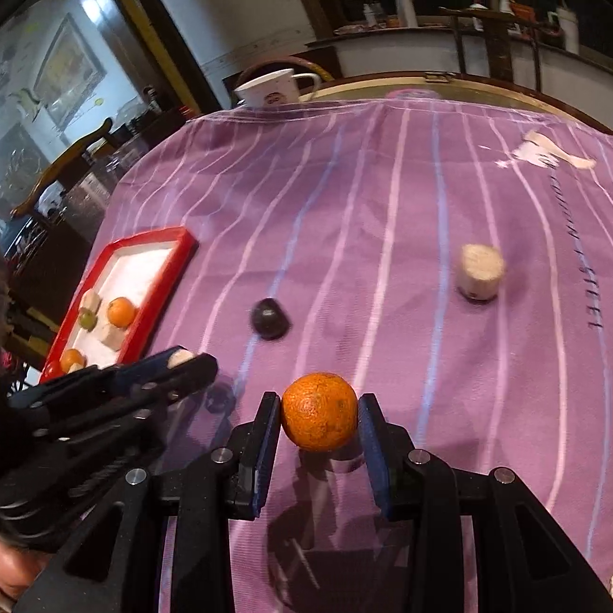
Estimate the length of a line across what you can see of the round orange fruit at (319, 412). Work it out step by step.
Real size ~ 3.4 cm
Edge pixels: (319, 372), (319, 452)
Apparent size = 452 - 372 = 80 px
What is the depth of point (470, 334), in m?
0.16
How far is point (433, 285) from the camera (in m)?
0.19
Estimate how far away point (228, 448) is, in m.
0.08
